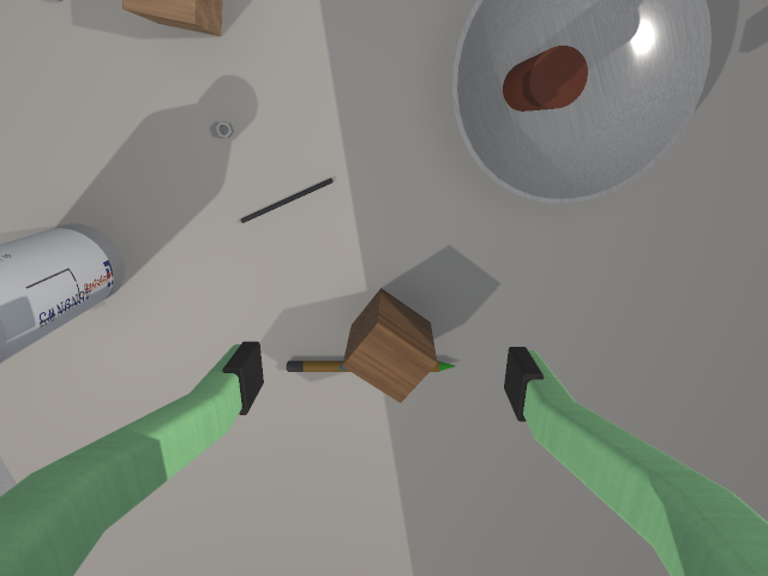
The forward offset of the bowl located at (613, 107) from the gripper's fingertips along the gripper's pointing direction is 18.3 cm.
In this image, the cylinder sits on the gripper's right.
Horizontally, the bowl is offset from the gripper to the right.
